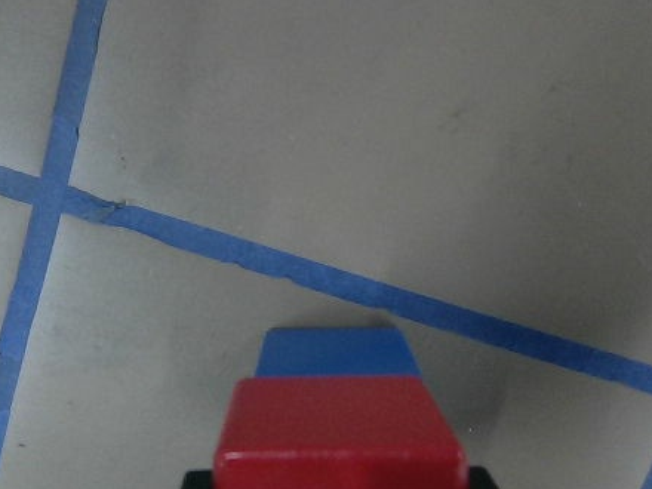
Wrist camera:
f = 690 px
Q: How much distance separates the camera from the red block @ (340, 482)? Reply in plain English.
A: 0.138 metres.
Q: What's the camera's distance to the spot at (547, 271)? Reply in plain English.
A: Somewhere near 0.241 metres.
Q: Find the depth of the spot at (559, 449). Reply in plain English.
A: Roughly 0.253 metres.
Q: Tell me the distance from the viewpoint to the spot at (120, 445). Reply in plain English.
A: The camera is 0.250 metres from the spot at (120, 445).
Q: Checking: how far is the spot at (455, 335) from my camera right now? Reply in plain English.
A: The camera is 0.244 metres from the spot at (455, 335).
Q: Check whether the distance from the camera to the spot at (49, 314) exceeds 0.3 metres. Yes or no?
A: no
Q: I'd like to know the distance between the spot at (560, 451) and the red block @ (340, 482). Reply in plain English.
A: That's roughly 0.143 metres.
